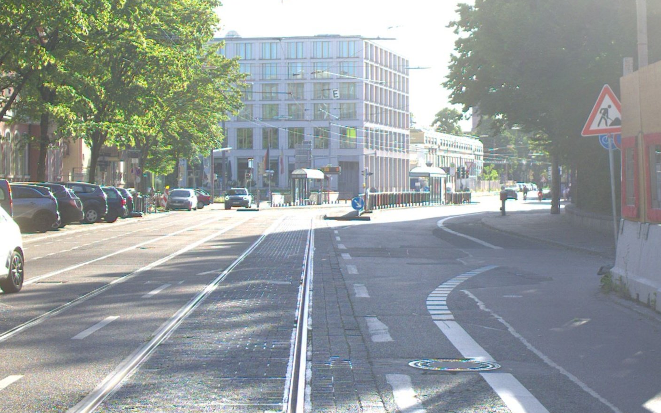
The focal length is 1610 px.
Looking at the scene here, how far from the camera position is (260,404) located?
11101 millimetres

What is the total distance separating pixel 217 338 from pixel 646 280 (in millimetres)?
7746

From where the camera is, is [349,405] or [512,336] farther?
[512,336]

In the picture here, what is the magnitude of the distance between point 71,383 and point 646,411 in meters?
4.24

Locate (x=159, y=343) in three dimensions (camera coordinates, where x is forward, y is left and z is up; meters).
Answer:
(15.10, 1.60, -1.27)

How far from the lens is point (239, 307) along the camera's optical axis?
62.4 feet

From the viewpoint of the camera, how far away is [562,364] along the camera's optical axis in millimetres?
13544

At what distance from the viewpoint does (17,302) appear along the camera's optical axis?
20.0 m

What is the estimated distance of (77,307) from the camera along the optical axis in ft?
63.1

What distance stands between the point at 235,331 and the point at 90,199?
149ft

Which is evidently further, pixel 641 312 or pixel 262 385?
pixel 641 312

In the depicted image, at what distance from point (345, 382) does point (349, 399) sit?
1025mm

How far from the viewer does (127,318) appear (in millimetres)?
17644

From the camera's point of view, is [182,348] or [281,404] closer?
[281,404]

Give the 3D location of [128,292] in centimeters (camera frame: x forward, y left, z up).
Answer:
(2165, 270, -114)

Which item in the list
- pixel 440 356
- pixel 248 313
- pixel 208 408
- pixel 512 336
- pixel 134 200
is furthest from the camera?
pixel 134 200

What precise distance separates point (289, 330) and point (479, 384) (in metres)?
4.36

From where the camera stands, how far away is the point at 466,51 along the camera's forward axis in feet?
226

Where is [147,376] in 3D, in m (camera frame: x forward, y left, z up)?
(12.69, 1.44, -1.32)

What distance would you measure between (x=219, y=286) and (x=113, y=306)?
405cm

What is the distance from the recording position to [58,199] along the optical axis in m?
54.7

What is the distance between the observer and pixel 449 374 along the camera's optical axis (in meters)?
12.7

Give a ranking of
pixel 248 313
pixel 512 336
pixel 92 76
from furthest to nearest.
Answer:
pixel 92 76 > pixel 248 313 > pixel 512 336
